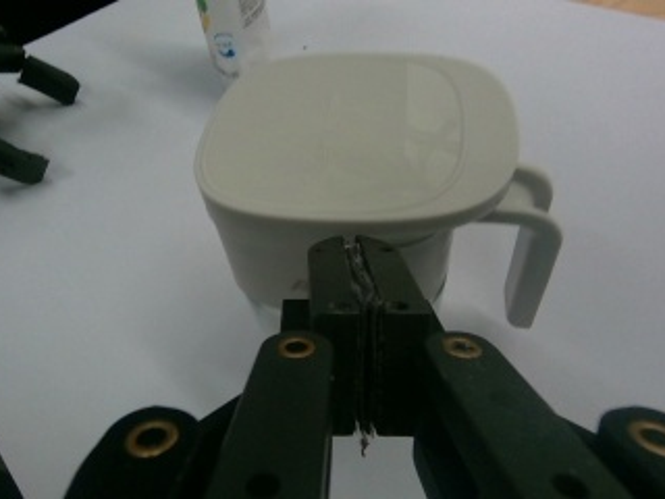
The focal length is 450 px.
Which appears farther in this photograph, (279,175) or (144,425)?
(279,175)

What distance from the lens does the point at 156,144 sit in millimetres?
318

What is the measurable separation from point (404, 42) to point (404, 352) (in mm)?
351

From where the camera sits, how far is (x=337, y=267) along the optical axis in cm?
9.3

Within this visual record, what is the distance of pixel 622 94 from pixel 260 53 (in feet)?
0.819

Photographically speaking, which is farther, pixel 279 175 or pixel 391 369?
pixel 279 175

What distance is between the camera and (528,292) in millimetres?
169

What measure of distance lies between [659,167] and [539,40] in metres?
0.151

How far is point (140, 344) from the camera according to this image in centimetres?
22.0

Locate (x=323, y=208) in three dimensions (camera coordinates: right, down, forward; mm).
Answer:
(-2, -10, 109)

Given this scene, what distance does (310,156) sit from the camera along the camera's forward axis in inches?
5.00

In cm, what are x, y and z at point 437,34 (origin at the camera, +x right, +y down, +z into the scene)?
(8.6, -17.8, 37.6)

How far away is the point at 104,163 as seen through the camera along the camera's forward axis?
309mm

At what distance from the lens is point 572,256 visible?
23.2 cm

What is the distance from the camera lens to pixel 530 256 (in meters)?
0.156

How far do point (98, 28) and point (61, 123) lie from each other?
160 millimetres

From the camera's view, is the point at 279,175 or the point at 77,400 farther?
the point at 77,400

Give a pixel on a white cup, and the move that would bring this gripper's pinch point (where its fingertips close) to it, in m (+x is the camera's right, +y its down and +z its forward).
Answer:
(360,177), offset (0.004, -0.026, 0.009)
